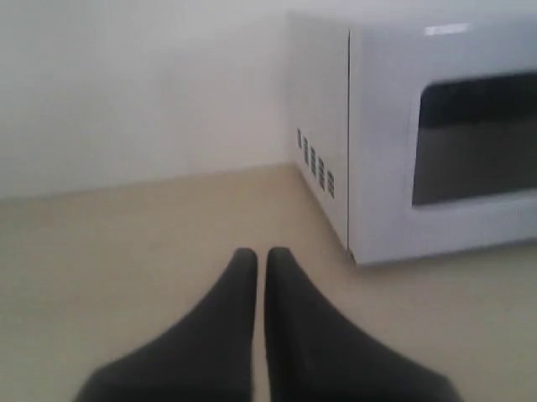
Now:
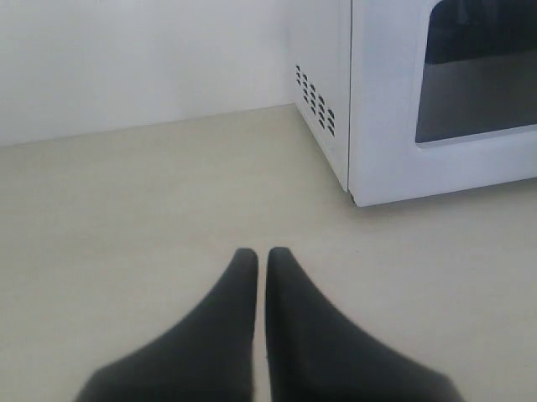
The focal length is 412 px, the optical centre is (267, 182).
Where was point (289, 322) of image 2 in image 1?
on the gripper
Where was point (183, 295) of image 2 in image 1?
hidden
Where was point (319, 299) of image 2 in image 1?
on the gripper
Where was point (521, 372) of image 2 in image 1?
out of view
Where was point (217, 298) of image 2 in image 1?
on the gripper
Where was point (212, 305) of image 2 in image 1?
on the gripper
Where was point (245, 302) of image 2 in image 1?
on the gripper
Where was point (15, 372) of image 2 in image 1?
out of view
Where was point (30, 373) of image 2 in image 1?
out of view
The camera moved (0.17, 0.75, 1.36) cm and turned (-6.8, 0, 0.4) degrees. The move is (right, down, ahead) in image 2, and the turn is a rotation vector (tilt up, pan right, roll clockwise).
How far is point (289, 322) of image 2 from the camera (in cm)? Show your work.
Match in image 1: it moves with the camera, so can't triangulate
Depth by eye ≈ 7.7 cm
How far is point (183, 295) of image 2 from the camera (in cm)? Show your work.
Match in image 1: hidden, so can't triangulate
Depth by eye ≈ 27.3 cm
